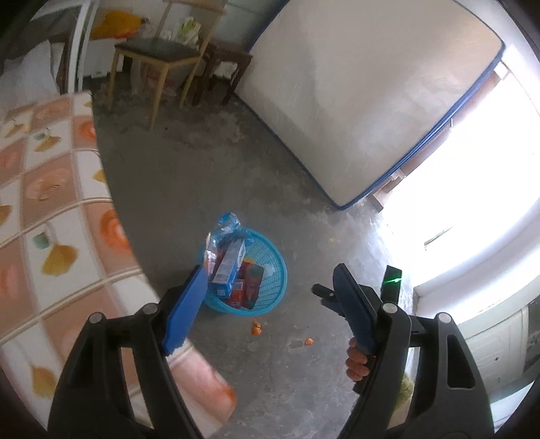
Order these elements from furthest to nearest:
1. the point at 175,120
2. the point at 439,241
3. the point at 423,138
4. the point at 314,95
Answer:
the point at 439,241 → the point at 314,95 → the point at 175,120 → the point at 423,138

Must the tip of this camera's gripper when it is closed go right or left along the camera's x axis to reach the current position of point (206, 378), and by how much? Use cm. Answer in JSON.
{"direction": "left", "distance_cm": 6.4}

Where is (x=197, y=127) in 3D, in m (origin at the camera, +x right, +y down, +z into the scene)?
(-0.434, -0.514, 1.096)

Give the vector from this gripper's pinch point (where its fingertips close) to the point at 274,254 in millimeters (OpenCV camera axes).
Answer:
(11, 84, 483)

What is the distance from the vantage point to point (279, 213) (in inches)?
40.85

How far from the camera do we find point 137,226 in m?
0.635

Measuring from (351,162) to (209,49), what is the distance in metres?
1.125

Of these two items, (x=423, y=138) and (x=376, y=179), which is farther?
(x=376, y=179)

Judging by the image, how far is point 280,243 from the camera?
926mm

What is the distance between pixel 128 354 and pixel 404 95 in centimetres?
138.8

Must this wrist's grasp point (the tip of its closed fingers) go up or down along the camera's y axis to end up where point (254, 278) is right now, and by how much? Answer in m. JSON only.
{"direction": "down", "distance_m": 0.139}

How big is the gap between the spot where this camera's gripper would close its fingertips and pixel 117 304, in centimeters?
15.1

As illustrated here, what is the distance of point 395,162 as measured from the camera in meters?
1.014

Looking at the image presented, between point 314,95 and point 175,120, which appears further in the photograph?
point 314,95

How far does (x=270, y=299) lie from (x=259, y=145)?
101.8cm

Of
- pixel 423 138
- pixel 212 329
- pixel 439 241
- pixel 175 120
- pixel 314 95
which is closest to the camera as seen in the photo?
pixel 212 329

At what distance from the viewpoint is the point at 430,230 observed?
1.891 m

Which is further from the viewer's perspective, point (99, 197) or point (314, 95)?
point (314, 95)

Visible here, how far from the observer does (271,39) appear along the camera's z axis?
1200 millimetres

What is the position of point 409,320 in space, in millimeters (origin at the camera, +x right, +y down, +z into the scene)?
(54, 42, 60)

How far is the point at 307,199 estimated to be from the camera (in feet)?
3.984

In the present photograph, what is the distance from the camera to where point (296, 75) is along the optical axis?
3.927 feet

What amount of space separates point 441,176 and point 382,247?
121.1 centimetres

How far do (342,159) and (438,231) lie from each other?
1.710m

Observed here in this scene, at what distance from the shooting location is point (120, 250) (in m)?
0.177

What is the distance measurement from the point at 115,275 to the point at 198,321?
51.2cm

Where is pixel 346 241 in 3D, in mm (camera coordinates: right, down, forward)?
(453, 163, 1183)
